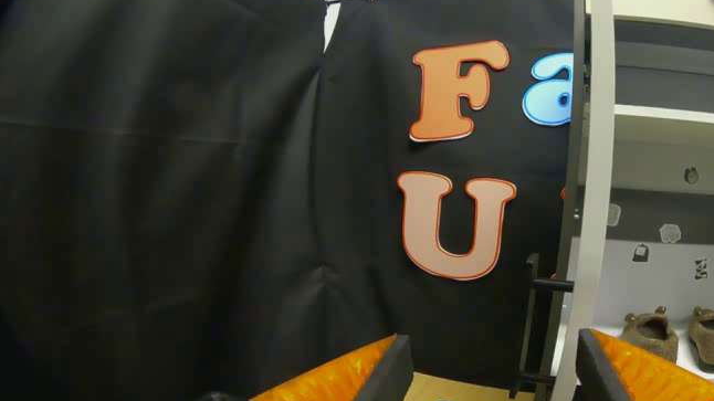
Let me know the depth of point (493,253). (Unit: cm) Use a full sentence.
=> Point (493,253) appears at a camera distance of 81.6 cm.
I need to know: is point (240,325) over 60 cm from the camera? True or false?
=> True.
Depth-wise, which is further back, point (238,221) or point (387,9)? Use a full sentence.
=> Ranking point (238,221) and point (387,9) by depth, the farther comes out as point (387,9).
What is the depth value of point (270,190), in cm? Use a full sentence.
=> The camera is separated from point (270,190) by 91.6 cm.
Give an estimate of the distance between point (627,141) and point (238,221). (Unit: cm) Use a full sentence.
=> The segment joining point (627,141) and point (238,221) has a length of 88.9 cm.
